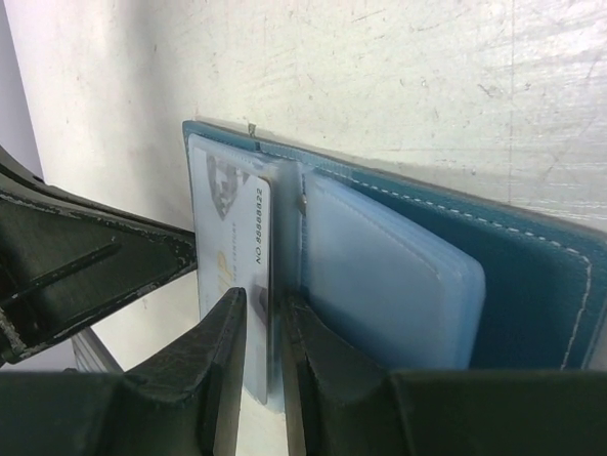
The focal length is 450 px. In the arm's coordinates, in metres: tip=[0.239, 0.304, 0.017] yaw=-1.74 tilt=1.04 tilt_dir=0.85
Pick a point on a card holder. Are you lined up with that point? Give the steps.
Card holder: at (553, 263)
Where the gripper would land if lowered straight down: (261, 299)
Gap right in the image ≈ 0.079 m
Gap up in the image ≈ 0.041 m
Image right, in the arm's axes = (cos(yaw), sin(yaw)) = (cos(-1.74), sin(-1.74)) = (-0.168, -0.986)
Image up, in the arm's axes = (-sin(yaw), cos(yaw)) = (0.986, -0.168)
Move = gap right × image right + gap up × image up = 0.079 × (-0.168, -0.986) + 0.041 × (0.986, -0.168) = (0.027, -0.085) m
Goal = tip + move = (0.239, 0.304) + (0.027, -0.085) = (0.266, 0.219) m
Distance to move = √(0.027² + (-0.085)²) = 0.089 m
Lined up (within 0.02 m)? 0.089 ≥ 0.02, so no
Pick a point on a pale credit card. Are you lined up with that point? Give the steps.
Pale credit card: at (230, 192)
Where the gripper would land if lowered straight down: (261, 299)
Gap right in the image ≈ -0.018 m
Gap up in the image ≈ 0.032 m
Image right, in the arm's axes = (cos(yaw), sin(yaw)) = (cos(-1.74), sin(-1.74)) = (-0.168, -0.986)
Image up, in the arm's axes = (-sin(yaw), cos(yaw)) = (0.986, -0.168)
Move = gap right × image right + gap up × image up = -0.018 × (-0.168, -0.986) + 0.032 × (0.986, -0.168) = (0.035, 0.012) m
Goal = tip + move = (0.239, 0.304) + (0.035, 0.012) = (0.274, 0.316) m
Distance to move = √(0.035² + 0.012²) = 0.037 m
Lined up (within 0.02 m)? 0.037 ≥ 0.02, so no
